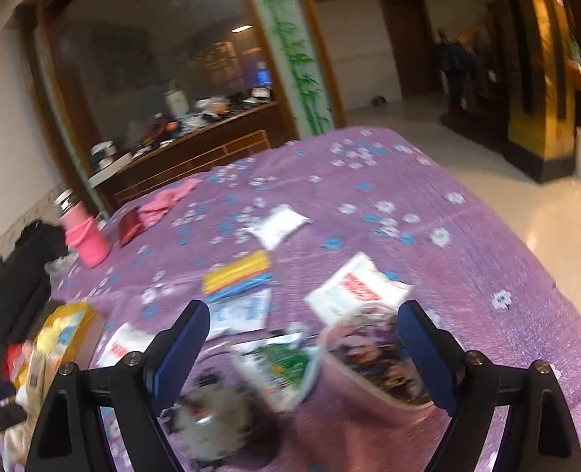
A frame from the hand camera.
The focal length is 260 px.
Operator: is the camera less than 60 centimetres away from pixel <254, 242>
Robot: Yes
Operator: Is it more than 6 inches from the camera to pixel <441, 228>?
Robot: Yes
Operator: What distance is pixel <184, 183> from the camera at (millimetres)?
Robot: ~653 millimetres
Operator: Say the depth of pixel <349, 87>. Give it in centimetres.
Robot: ~373.7 centimetres
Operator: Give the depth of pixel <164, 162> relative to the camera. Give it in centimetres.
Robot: ~121.0 centimetres
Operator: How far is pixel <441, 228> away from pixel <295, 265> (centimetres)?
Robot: ~17.6 centimetres
